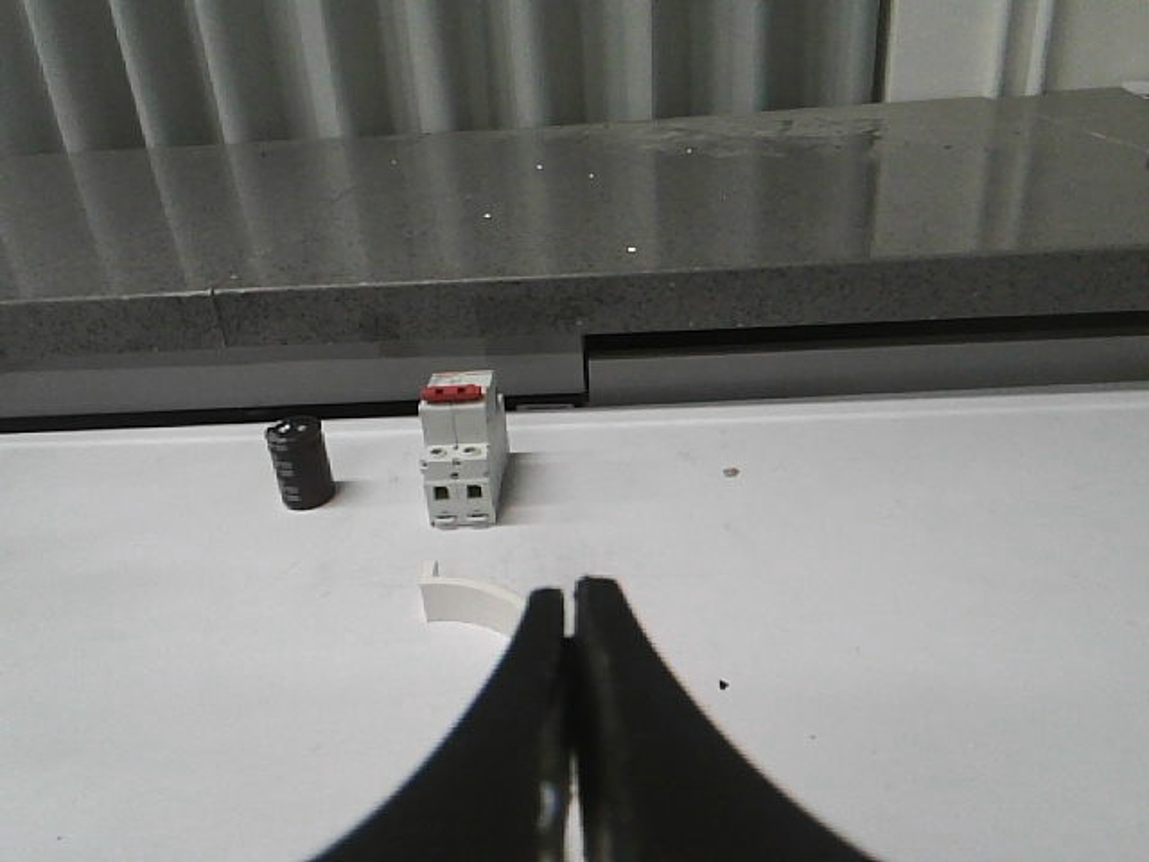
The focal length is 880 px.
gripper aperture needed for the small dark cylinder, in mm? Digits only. 27
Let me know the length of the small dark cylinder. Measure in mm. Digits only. 52
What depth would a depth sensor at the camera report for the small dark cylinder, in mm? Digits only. 480
